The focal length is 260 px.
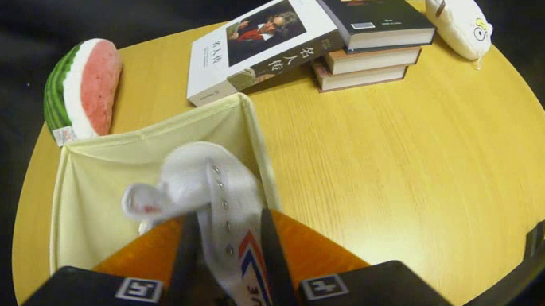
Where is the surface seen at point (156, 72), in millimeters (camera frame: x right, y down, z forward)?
(-242, -189, 483)

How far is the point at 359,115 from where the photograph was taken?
39.2cm

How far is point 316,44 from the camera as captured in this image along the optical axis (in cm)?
33.2

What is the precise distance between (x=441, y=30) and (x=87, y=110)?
70.8 cm

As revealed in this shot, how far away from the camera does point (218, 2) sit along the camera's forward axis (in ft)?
1.796

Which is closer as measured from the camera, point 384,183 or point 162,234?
point 162,234

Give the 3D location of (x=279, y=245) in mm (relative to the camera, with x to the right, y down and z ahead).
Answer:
(5, 49, 112)

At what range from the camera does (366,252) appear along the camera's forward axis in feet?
0.971

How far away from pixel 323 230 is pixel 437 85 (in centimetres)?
35.3

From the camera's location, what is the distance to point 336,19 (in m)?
0.338

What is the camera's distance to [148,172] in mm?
250

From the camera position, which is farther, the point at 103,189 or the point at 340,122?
the point at 340,122

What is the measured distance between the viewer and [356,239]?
30.7 cm

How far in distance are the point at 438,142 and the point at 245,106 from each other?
319 millimetres

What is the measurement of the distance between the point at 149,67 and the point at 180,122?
0.388 meters

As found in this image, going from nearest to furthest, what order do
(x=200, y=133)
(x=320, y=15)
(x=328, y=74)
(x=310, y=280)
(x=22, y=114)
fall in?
(x=310, y=280), (x=200, y=133), (x=320, y=15), (x=328, y=74), (x=22, y=114)

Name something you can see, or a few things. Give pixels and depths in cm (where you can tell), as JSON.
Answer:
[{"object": "white shoe", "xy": [224, 213]}, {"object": "tabletop", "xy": [391, 157], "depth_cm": 35.2}, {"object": "cloth box", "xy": [97, 189], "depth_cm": 23.5}, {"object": "books", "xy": [320, 34], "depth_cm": 32.0}]

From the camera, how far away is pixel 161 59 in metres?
0.504
